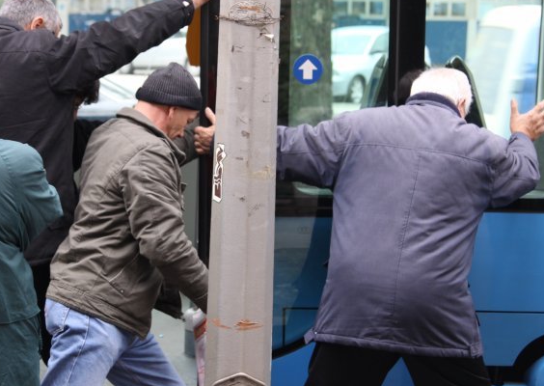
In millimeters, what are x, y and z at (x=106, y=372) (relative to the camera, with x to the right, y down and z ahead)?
(-514, 559, 6198)

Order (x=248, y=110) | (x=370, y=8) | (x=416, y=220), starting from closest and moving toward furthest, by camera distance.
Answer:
(x=248, y=110), (x=416, y=220), (x=370, y=8)

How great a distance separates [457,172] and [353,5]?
4.33ft

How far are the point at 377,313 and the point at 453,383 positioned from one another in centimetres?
45

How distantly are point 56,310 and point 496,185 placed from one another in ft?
4.60

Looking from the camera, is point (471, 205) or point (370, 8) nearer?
point (471, 205)

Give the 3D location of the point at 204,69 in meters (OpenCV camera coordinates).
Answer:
(-0.24, -0.43, 7.00)

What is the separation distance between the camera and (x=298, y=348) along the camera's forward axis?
7330 millimetres

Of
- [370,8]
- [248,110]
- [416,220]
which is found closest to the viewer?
[248,110]

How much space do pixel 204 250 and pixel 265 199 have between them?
276cm

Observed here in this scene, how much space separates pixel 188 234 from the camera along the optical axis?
12.4 m

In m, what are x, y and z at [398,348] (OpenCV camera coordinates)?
(0.38, 0.47, 6.04)

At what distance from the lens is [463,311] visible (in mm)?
6078

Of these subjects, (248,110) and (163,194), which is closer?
(248,110)

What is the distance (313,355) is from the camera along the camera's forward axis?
6365 millimetres

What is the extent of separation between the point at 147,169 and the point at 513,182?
3.67ft

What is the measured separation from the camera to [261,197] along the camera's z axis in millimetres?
4547

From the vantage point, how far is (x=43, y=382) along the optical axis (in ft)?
20.0

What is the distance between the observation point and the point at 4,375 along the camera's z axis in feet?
16.6

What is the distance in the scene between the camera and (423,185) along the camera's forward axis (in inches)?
235

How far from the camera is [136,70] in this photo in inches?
687

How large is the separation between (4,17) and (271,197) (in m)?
2.34
